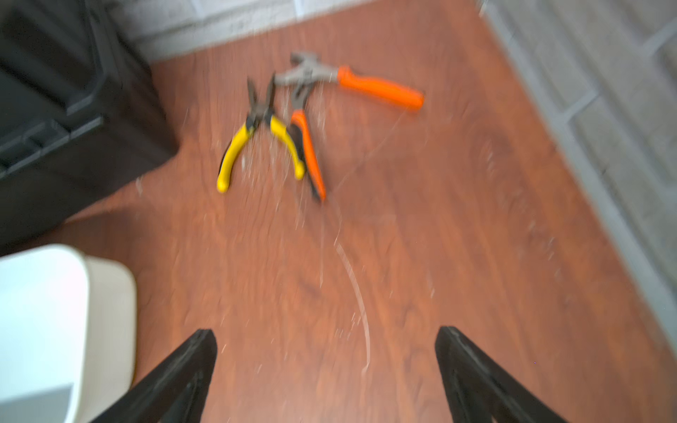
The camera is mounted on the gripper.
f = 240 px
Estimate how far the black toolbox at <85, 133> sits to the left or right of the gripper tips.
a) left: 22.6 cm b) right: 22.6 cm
a)

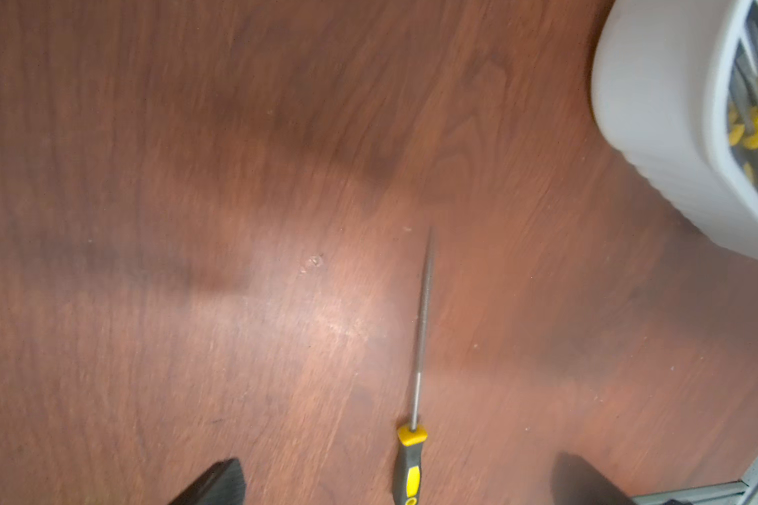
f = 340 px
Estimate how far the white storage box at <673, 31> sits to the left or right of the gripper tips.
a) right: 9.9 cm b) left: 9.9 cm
a)

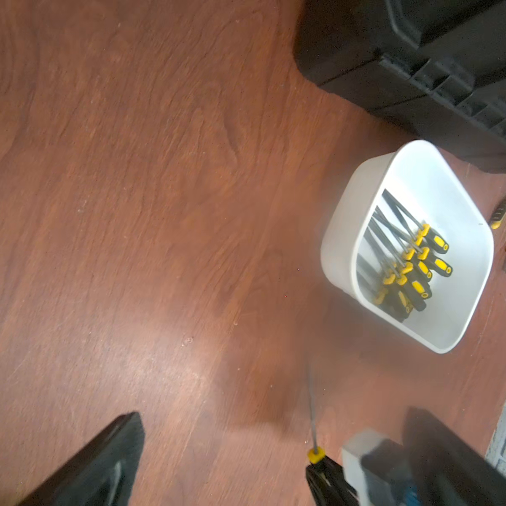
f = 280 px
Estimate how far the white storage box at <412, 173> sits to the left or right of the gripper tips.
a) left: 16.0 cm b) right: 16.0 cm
b)

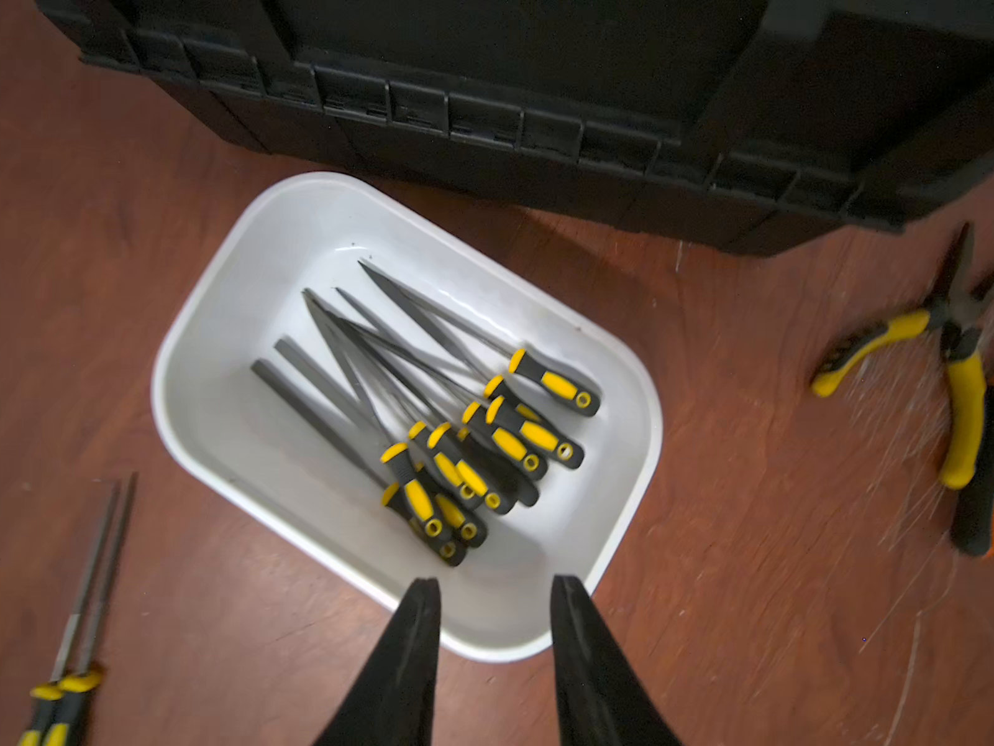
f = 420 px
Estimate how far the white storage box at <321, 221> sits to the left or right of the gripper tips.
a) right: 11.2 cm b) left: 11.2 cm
b)

